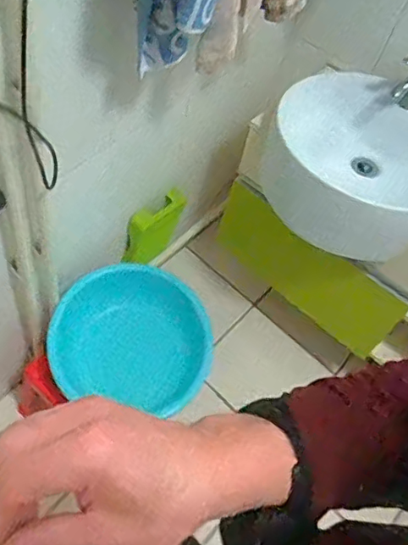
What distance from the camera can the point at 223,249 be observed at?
1627 mm

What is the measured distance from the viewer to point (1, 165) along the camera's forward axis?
81.6 cm

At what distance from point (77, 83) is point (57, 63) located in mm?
66

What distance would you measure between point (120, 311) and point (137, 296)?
2.25 inches

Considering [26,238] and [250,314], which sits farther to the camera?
[250,314]

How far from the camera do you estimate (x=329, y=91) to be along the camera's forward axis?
1.214 meters

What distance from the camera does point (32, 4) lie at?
39.67 inches

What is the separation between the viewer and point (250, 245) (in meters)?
1.568

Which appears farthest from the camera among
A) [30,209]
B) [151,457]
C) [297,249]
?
[297,249]

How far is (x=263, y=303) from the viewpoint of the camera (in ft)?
5.590

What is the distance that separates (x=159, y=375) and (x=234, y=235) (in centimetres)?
49.3

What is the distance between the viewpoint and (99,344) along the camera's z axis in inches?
48.14

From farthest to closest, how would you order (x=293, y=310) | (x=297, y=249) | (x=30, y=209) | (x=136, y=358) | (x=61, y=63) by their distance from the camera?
(x=293, y=310) → (x=297, y=249) → (x=136, y=358) → (x=61, y=63) → (x=30, y=209)

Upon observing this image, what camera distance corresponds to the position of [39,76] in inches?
45.45

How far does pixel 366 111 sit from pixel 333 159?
0.429 feet

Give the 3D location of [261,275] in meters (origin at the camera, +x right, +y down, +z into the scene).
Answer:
(0.166, 0.001, 1.618)

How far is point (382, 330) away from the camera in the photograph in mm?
1487

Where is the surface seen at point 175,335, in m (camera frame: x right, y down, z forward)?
(-0.072, 0.146, 1.319)

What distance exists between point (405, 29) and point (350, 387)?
1092mm

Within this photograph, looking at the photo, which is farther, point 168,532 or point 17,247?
point 17,247

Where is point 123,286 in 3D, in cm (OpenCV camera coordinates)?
(-19.7, 3.3, 128.9)

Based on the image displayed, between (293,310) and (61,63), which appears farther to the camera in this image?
(293,310)

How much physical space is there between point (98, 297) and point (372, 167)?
703 mm
